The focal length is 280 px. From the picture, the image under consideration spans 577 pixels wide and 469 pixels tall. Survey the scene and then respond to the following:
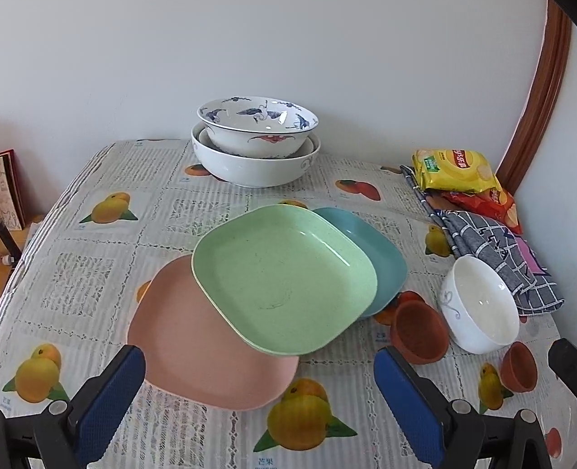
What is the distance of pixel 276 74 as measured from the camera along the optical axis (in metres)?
0.447

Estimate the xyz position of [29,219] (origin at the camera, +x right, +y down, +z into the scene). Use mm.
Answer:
(-675, -70, 499)

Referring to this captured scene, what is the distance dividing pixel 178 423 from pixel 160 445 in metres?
0.024

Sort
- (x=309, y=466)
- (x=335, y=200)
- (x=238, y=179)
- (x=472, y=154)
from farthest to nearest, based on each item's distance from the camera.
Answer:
(x=472, y=154) > (x=335, y=200) > (x=238, y=179) > (x=309, y=466)

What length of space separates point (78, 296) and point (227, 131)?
262mm

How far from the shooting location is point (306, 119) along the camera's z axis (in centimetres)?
42.4

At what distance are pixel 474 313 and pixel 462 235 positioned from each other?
0.131 metres

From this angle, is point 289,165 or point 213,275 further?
point 289,165

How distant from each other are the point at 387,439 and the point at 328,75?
54.5 cm

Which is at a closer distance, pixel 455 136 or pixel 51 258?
pixel 51 258

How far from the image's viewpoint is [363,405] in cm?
20.6

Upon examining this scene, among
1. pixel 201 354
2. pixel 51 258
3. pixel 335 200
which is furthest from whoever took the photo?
pixel 335 200

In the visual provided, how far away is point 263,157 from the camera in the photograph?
1.198ft

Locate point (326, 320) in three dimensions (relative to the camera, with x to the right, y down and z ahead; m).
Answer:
(0.031, 0.069, 0.218)

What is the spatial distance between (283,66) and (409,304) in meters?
0.433

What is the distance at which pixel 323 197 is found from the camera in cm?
41.4

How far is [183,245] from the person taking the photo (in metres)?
0.297

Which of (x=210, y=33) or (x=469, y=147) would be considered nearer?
(x=210, y=33)

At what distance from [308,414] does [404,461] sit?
0.343 ft

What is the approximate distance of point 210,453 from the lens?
0.154 meters

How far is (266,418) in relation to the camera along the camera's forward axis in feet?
0.607

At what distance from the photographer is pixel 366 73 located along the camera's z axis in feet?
1.498

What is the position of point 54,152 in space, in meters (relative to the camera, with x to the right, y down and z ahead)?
(-0.514, -0.209, 0.446)
